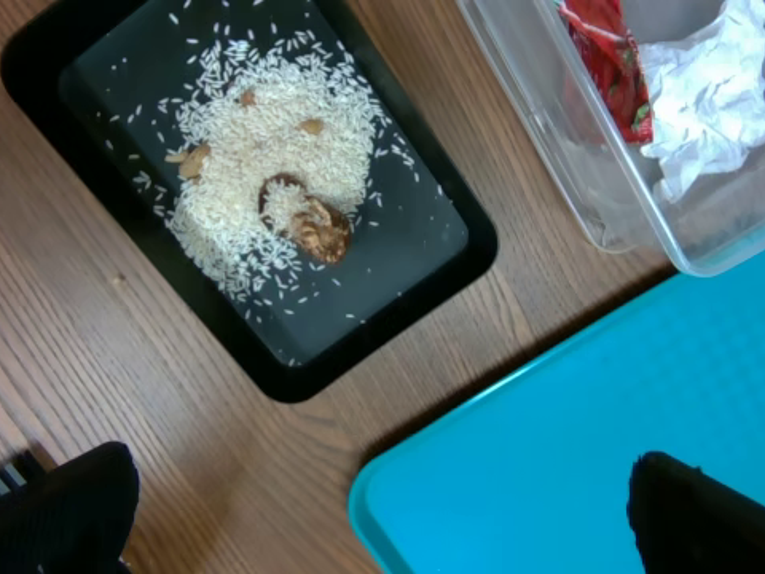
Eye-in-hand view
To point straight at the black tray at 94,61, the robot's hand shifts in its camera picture up.
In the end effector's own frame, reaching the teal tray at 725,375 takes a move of 268 millimetres to the right, 168 millimetres down and 264 millimetres forward.
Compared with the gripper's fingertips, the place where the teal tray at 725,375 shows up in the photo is higher.
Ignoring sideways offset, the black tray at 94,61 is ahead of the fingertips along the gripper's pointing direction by 279 millimetres.
